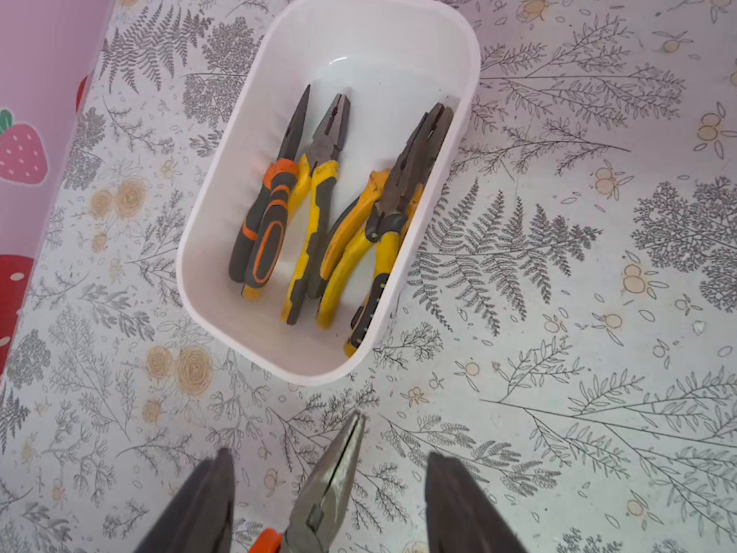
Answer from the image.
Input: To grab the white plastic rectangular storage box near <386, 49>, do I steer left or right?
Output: right
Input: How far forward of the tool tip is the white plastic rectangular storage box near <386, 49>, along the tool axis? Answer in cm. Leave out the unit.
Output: 30.9
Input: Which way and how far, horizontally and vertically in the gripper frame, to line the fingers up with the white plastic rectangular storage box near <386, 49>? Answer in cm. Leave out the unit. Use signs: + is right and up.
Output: 4.7, 6.1
